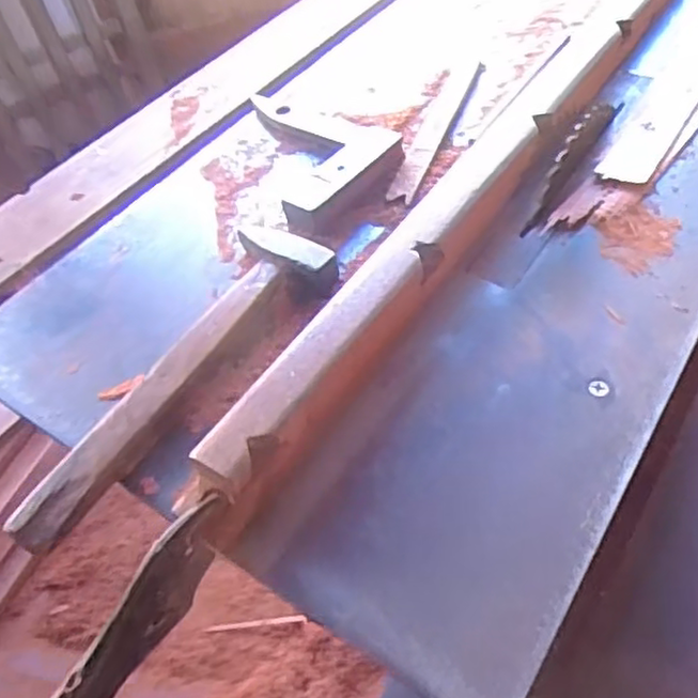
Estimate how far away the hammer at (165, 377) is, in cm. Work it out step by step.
Edge pixels: (3, 530), (316, 243)
Physical size across the line of sight ~ 30.9 cm
Size in pixels = sqrt((316 - 3)**2 + (530 - 243)**2) = 425 px
Focal length ~ 720 px
Distance = focal length * physical size / size in pixels = 720 * 30.9 / 425 = 52.3 cm
